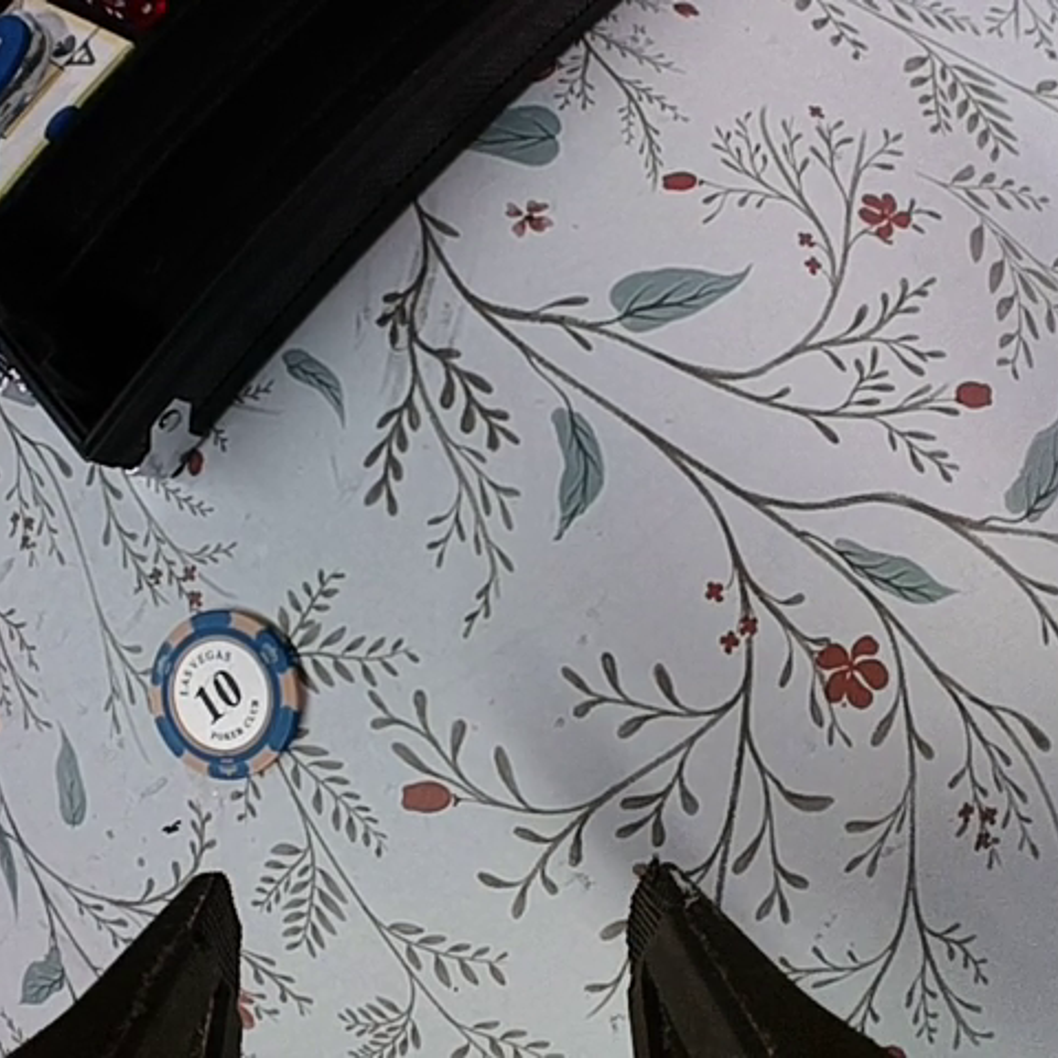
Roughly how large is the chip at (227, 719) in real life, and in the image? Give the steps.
Physical size ≈ 3.9 cm
Edges: (227, 611), (227, 779)
Size in pixels = 779 - 611 = 168 px
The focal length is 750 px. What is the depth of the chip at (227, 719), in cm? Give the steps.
Depth = focal length × physical size / size in pixels = 750 × 3.9 / 168 = 17.4 cm
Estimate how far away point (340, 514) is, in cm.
16.9
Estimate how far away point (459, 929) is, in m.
0.15
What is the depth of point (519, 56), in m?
0.16
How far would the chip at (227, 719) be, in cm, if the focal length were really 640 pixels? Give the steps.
Depth = focal length × physical size / size in pixels = 640 × 3.9 / 168 = 14.9 cm
